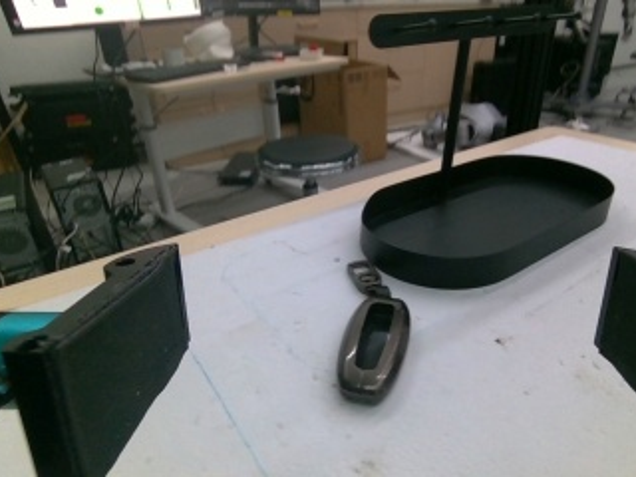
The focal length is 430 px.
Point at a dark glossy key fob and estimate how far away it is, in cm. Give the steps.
Position in the image: (374, 340)
Endpoints: (342, 341), (403, 357)
Apparent size = √((403 - 342)² + (357 - 341)²) = 63 px
Real size ≈ 3.9 cm
Depth = focal length · real size / apparent size = 430 · 3.9 / 63 = 26.6 cm
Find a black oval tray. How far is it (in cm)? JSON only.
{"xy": [460, 225], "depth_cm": 43.7}
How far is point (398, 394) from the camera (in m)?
0.253
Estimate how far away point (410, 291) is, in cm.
34.3
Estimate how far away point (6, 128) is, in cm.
211.3
